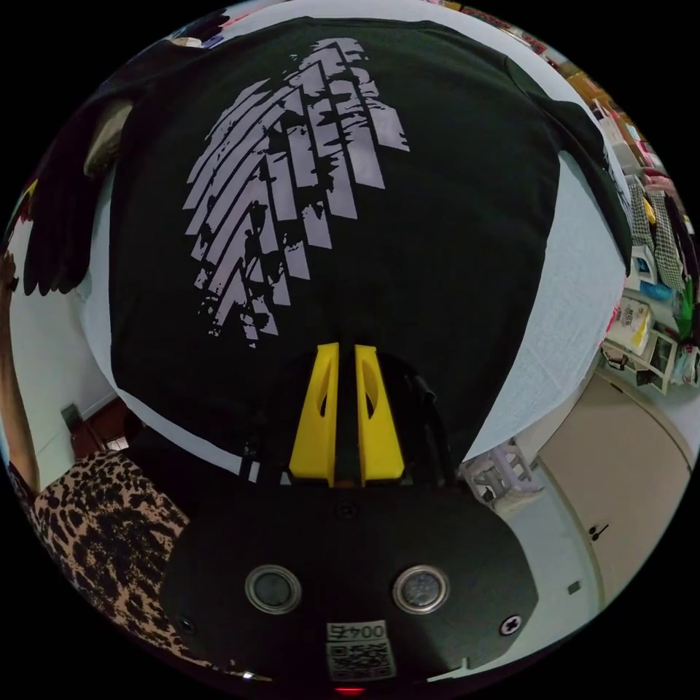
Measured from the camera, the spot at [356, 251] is 14.9 centimeters away.
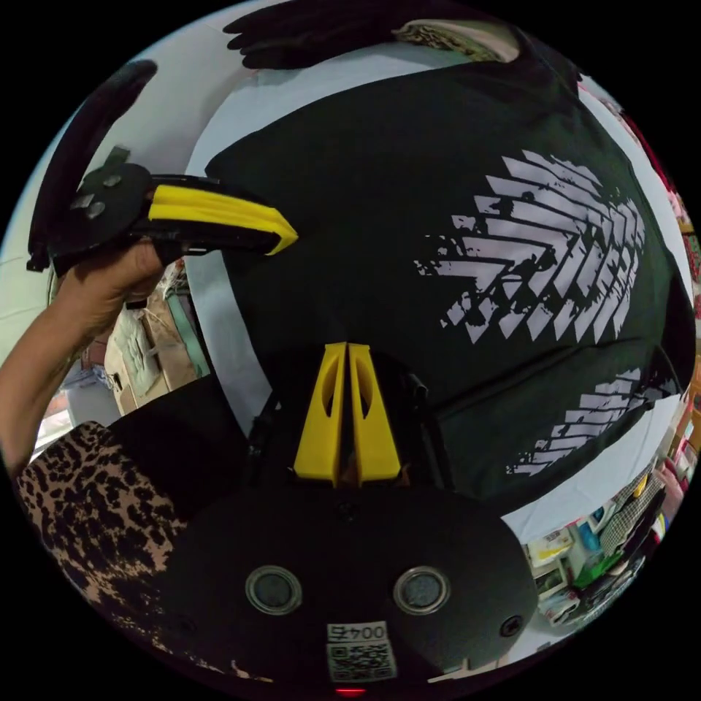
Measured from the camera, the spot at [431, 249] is 14.4 centimeters away.
